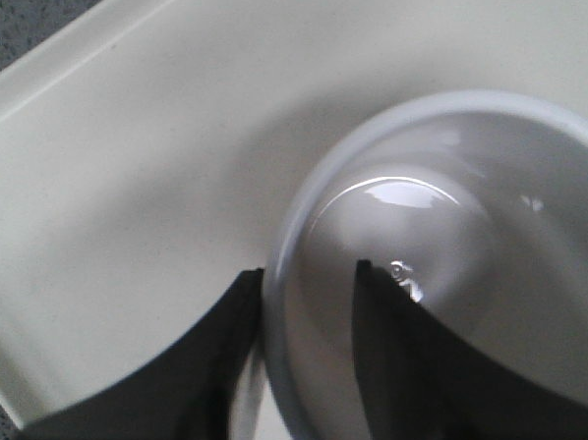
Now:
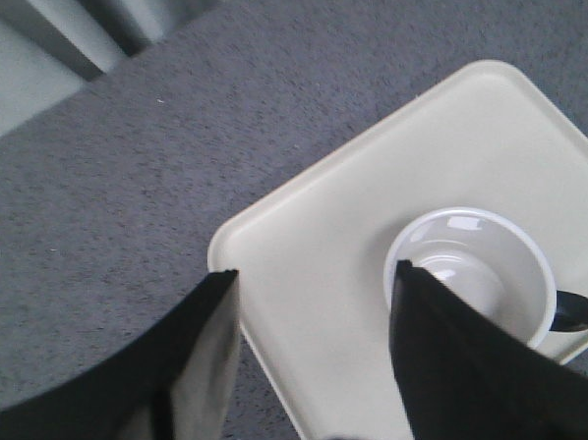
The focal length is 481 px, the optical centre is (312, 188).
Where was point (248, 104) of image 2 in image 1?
out of view
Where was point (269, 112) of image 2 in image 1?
out of view
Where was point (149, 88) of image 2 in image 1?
out of view
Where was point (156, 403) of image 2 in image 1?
on the gripper
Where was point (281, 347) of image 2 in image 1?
[75, 380]
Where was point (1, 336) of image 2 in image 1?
out of view
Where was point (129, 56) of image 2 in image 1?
out of view
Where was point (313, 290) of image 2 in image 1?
[132, 263]
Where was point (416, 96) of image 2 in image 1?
out of view
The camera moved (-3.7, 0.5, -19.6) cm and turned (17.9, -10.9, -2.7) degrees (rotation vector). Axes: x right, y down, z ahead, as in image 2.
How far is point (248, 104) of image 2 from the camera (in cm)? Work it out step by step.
Same point in image 1: out of view, so can't triangulate
Depth by eye ≈ 44.4 cm
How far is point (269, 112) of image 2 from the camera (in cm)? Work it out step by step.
Same point in image 1: out of view, so can't triangulate
Depth by eye ≈ 43.9 cm
